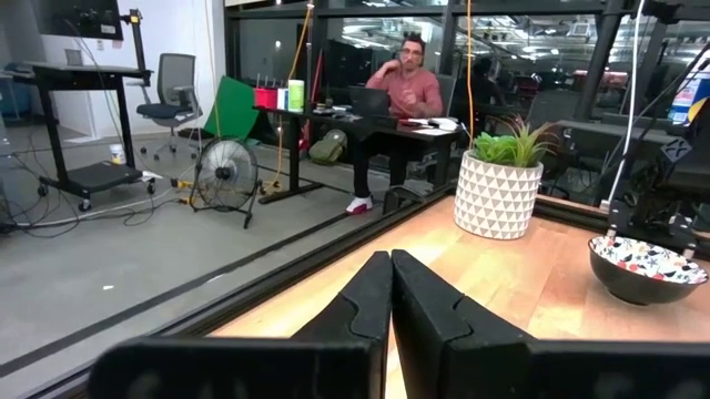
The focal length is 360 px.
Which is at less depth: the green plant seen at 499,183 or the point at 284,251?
the green plant seen at 499,183
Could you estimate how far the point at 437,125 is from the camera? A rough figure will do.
7ft
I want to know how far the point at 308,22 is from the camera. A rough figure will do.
11ft
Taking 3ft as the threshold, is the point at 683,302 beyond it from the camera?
nope
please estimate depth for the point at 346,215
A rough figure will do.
9ft
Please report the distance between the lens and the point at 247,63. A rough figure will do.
13ft
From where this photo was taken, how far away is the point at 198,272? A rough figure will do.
6ft
